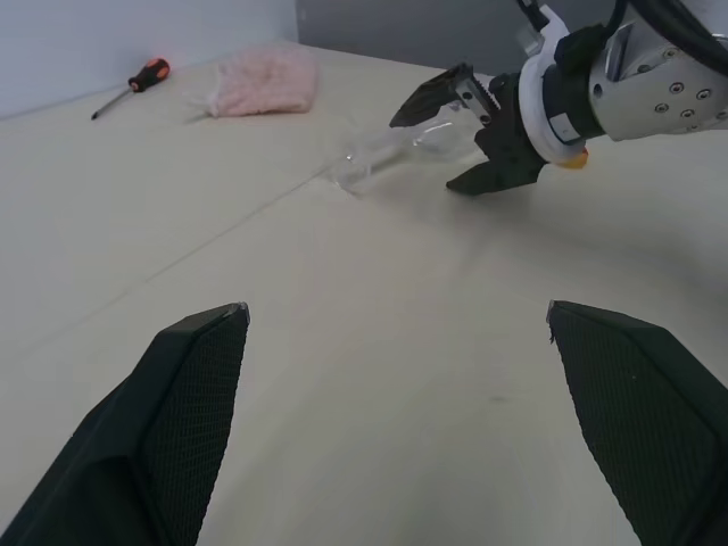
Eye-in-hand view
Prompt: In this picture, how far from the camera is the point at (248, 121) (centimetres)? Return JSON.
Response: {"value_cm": 54.8}

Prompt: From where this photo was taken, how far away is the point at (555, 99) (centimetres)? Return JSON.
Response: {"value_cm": 28.0}

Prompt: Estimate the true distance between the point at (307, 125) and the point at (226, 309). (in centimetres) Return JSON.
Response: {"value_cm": 47.1}

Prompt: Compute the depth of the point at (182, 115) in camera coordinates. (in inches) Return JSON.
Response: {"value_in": 22.2}

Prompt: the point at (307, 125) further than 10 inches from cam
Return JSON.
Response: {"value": true}

